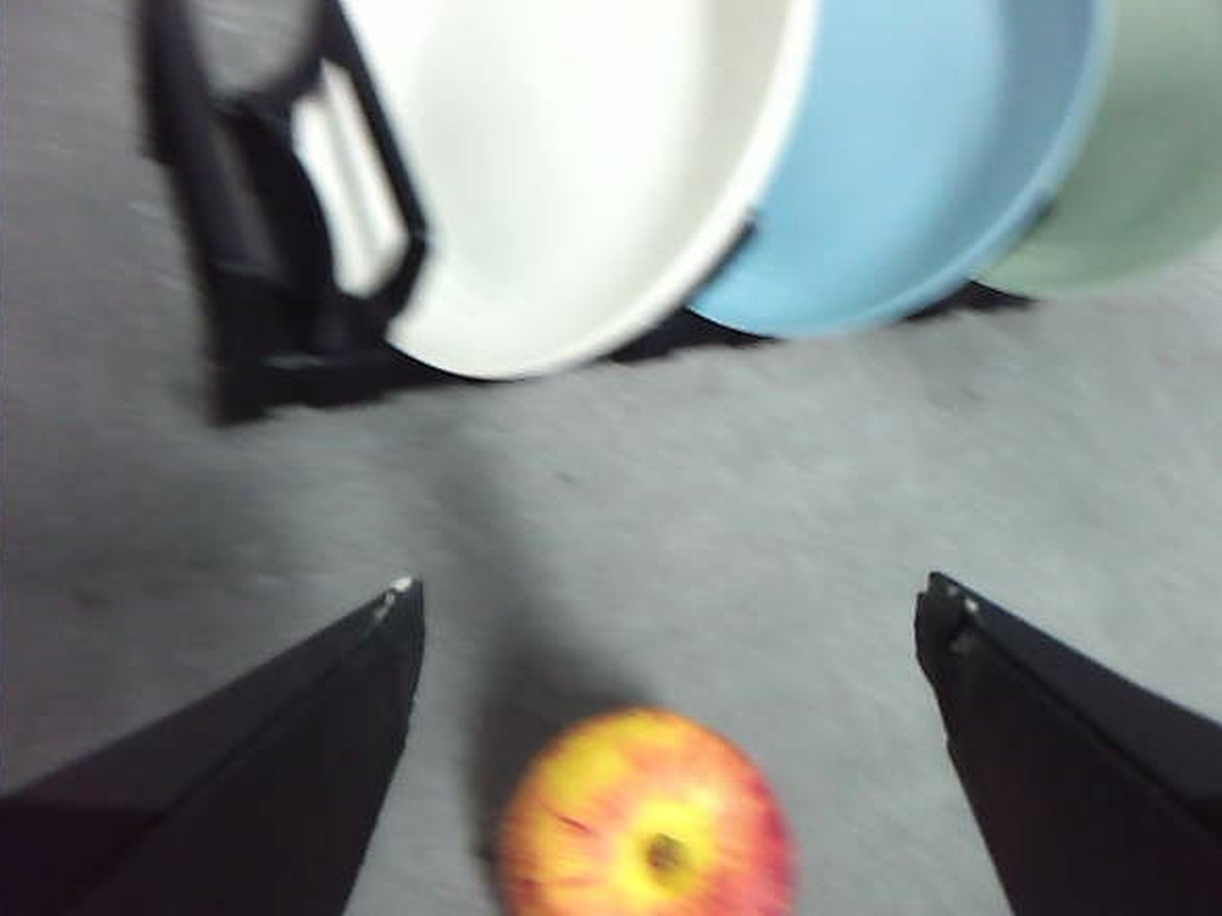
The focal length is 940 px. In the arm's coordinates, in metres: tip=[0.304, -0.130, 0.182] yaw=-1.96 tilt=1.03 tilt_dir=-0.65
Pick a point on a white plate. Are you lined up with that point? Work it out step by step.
White plate: at (598, 125)
Spot straight below the gripper: (428, 852)
Gap right in the image ≈ 0.007 m
Gap up in the image ≈ 0.201 m
Image right, in the arm's axes = (cos(yaw), sin(yaw)) = (cos(-1.96), sin(-1.96)) = (-0.379, -0.925)
Image up, in the arm's axes = (-sin(yaw), cos(yaw)) = (0.925, -0.379)
Move = gap right * image right + gap up * image up = 0.007 * (-0.379, -0.925) + 0.201 * (0.925, -0.379) = (0.183, -0.083) m
New position = tip + move = (0.304, -0.130) + (0.183, -0.083) = (0.487, -0.213) m
Length of the move = sqrt(0.183^2 + (-0.083)^2) = 0.201 m
Lined up (within 0.02 m)? 0.201 >= 0.02, so no
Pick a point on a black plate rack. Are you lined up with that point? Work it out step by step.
Black plate rack: at (244, 230)
Spot straight below the gripper: (428, 852)
Gap right in the image ≈ -0.083 m
Gap up in the image ≈ 0.132 m
Image right, in the arm's axes = (cos(yaw), sin(yaw)) = (cos(-1.96), sin(-1.96)) = (-0.379, -0.925)
Image up, in the arm's axes = (-sin(yaw), cos(yaw)) = (0.925, -0.379)
Move = gap right * image right + gap up * image up = -0.083 * (-0.379, -0.925) + 0.132 * (0.925, -0.379) = (0.154, 0.027) m
New position = tip + move = (0.304, -0.130) + (0.154, 0.027) = (0.458, -0.103) m
Length of the move = sqrt(0.154^2 + 0.027^2) = 0.156 m
Lined up (within 0.02 m)? 0.156 >= 0.02, so no
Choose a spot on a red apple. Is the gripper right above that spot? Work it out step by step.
Red apple: at (648, 823)
Spot straight below the gripper: (428, 852)
Gap right in the image ≈ 0.041 m
Gap up in the image ≈ -0.002 m
Image right, in the arm's axes = (cos(yaw), sin(yaw)) = (cos(-1.96), sin(-1.96)) = (-0.379, -0.925)
Image up, in the arm's axes = (-sin(yaw), cos(yaw)) = (0.925, -0.379)
Move = gap right * image right + gap up * image up = 0.041 * (-0.379, -0.925) + (-0.002) * (0.925, -0.379) = (-0.017, -0.037) m
New position = tip + move = (0.304, -0.130) + (-0.017, -0.037) = (0.287, -0.167) m
Length of the move = sqrt((-0.017)^2 + (-0.037)^2) = 0.041 m
Lined up (within 0.02 m)? 0.041 >= 0.02, so no
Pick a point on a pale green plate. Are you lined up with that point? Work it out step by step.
Pale green plate: at (1179, 105)
Spot straight below the gripper: (428, 852)
Gap right in the image ≈ 0.272 m
Gap up in the image ≈ 0.310 m
Image right, in the arm's axes = (cos(yaw), sin(yaw)) = (cos(-1.96), sin(-1.96)) = (-0.379, -0.925)
Image up, in the arm's axes = (-sin(yaw), cos(yaw)) = (0.925, -0.379)
Move = gap right * image right + gap up * image up = 0.272 * (-0.379, -0.925) + 0.310 * (0.925, -0.379) = (0.184, -0.369) m
New position = tip + move = (0.304, -0.130) + (0.184, -0.369) = (0.488, -0.499) m
Length of the move = sqrt(0.184^2 + (-0.369)^2) = 0.412 m
Lined up (within 0.02 m)? 0.412 >= 0.02, so no
